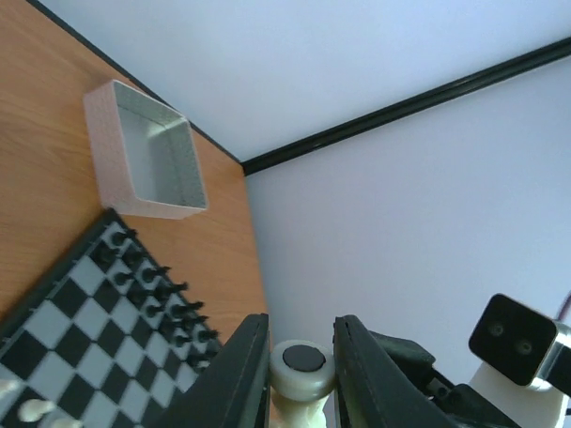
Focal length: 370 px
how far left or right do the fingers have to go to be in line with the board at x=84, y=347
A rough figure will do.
0.21 m to the left or so.
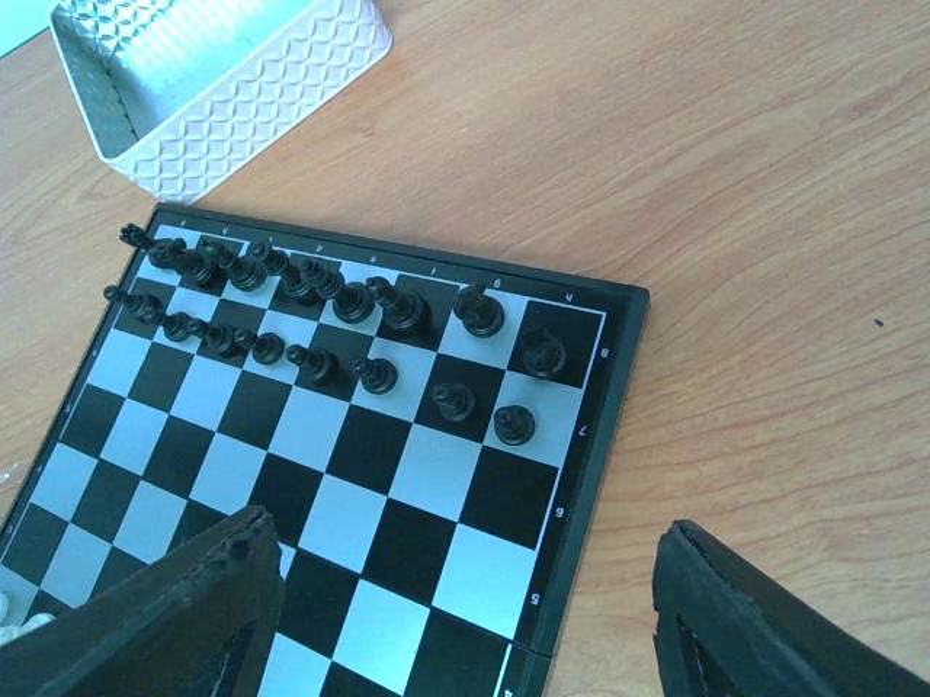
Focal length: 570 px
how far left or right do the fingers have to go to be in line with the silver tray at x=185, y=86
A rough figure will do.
0.19 m to the left or so.
